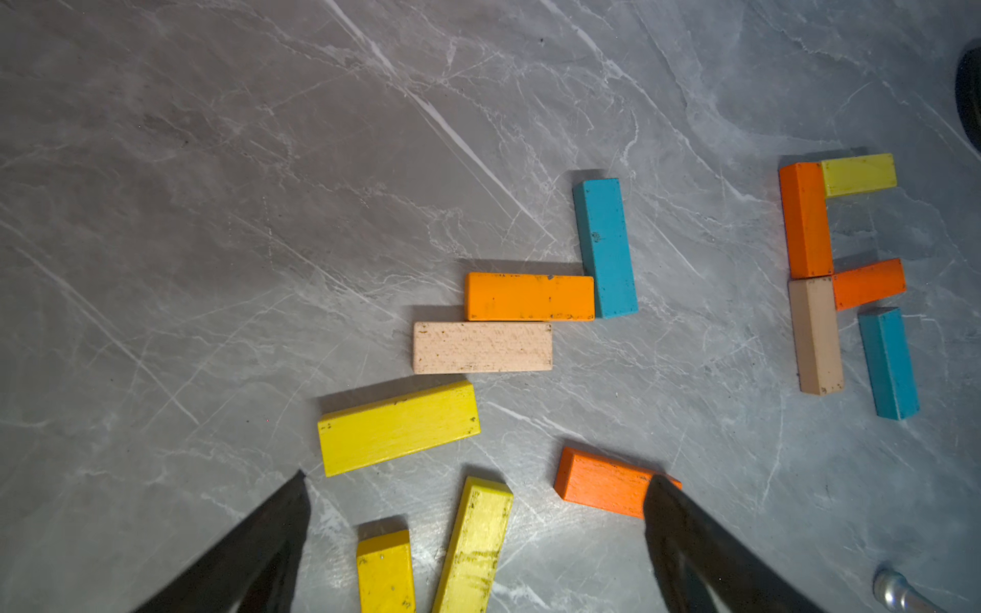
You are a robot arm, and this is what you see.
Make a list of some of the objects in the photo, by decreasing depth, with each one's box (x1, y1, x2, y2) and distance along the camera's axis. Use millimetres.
1. yellow wooden block: [821, 154, 898, 197], 295 mm
2. orange wooden block: [832, 258, 906, 311], 294 mm
3. orange wooden block: [779, 163, 833, 279], 283 mm
4. beige wooden block: [789, 276, 844, 395], 279 mm
5. blue wooden block: [573, 178, 638, 318], 235 mm
6. orange wooden block: [554, 447, 656, 518], 223 mm
7. orange wooden block: [465, 272, 595, 321], 213 mm
8. beige wooden block: [413, 322, 553, 374], 205 mm
9. yellow wooden block: [432, 477, 513, 613], 203 mm
10. yellow wooden block: [357, 530, 416, 613], 190 mm
11. yellow wooden block: [318, 381, 480, 477], 189 mm

